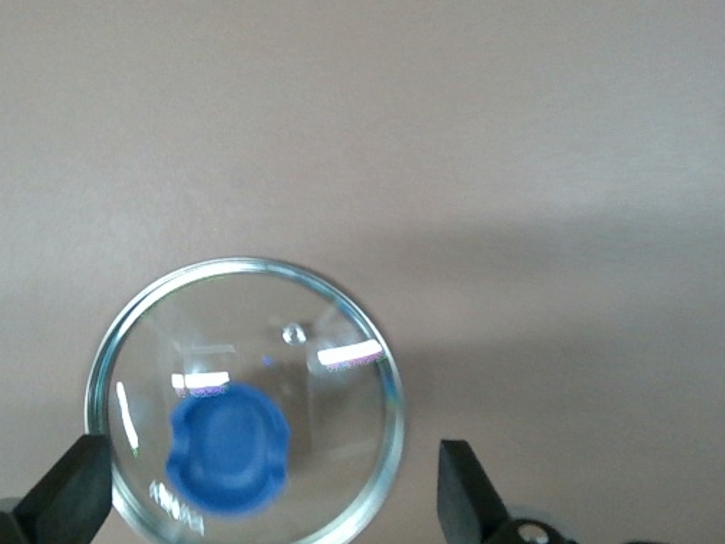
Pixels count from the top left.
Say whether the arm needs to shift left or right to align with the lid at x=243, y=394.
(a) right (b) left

(b) left

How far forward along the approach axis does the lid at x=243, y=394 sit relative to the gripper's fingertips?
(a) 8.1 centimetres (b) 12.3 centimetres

(a) 8.1 centimetres

